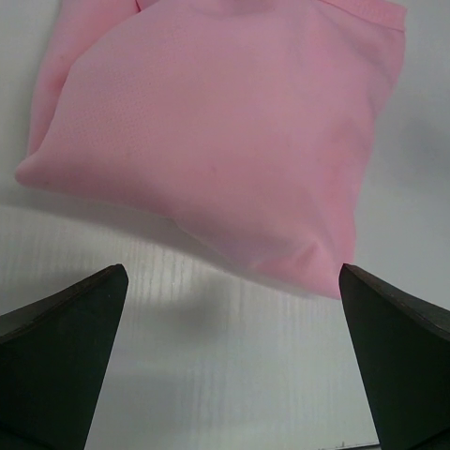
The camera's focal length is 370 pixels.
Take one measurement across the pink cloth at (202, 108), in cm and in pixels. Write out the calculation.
Real size ≈ 19.0 cm
Edges: (41, 67), (370, 152)
Apparent size = √((370 - 41)² + (152 - 67)²) = 340 px
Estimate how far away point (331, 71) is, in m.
0.205
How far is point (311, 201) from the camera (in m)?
0.200
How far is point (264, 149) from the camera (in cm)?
17.7
